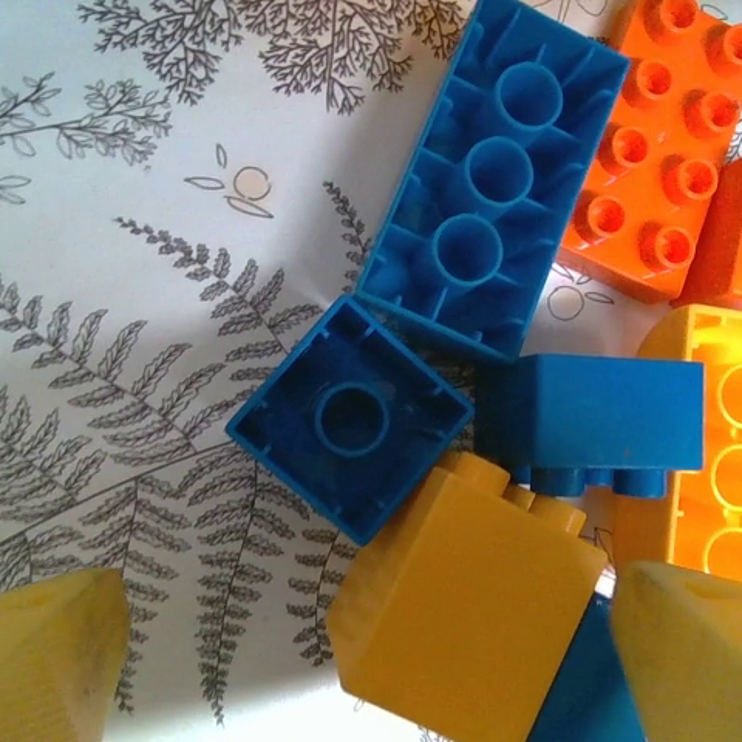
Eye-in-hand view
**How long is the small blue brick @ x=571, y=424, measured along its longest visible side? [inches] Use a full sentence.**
The true length of the small blue brick @ x=571, y=424, not its pixel size, is 1.6 inches.

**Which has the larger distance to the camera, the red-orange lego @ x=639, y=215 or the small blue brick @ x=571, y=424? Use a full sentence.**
Depth comparison of the red-orange lego @ x=639, y=215 and the small blue brick @ x=571, y=424: the farther is the red-orange lego.

